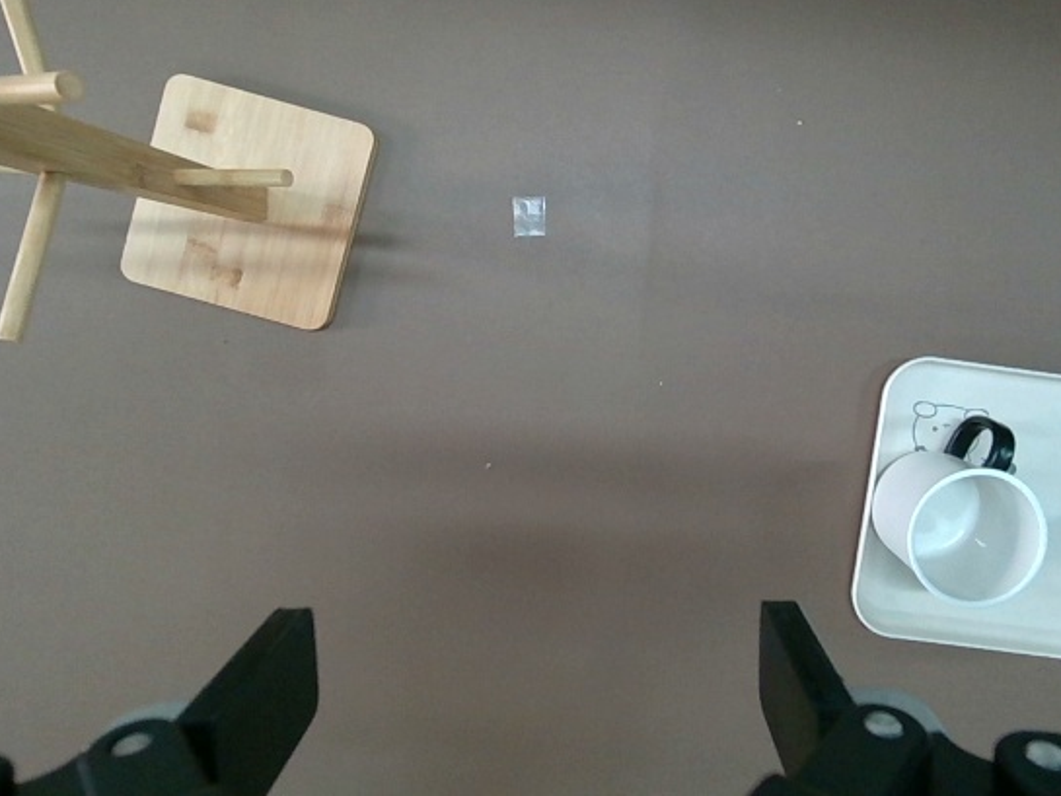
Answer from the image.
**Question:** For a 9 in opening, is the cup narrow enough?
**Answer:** Yes

